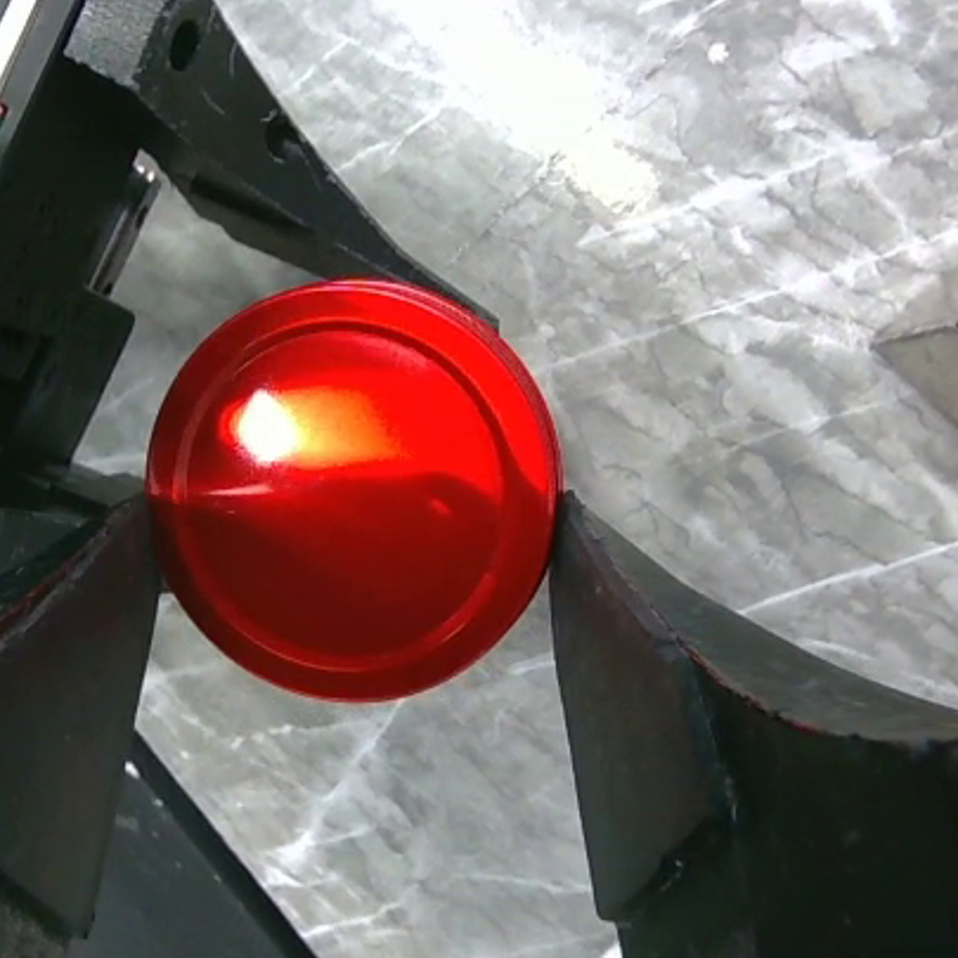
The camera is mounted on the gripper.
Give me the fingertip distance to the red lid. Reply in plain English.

About 1.5 centimeters.

